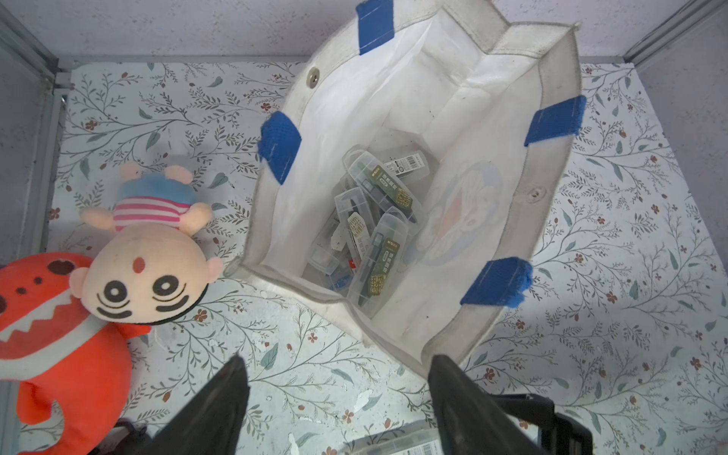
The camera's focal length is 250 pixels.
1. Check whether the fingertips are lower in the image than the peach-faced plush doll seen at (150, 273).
yes
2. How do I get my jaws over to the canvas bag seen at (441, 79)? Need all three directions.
10.6 centimetres to the right, 9.6 centimetres up and 25.9 centimetres forward
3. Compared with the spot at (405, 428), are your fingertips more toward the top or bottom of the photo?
top
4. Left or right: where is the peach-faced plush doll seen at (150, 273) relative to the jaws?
left
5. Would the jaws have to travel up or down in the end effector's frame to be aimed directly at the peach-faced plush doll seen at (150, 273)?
down
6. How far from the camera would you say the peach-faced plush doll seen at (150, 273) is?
about 25.7 centimetres
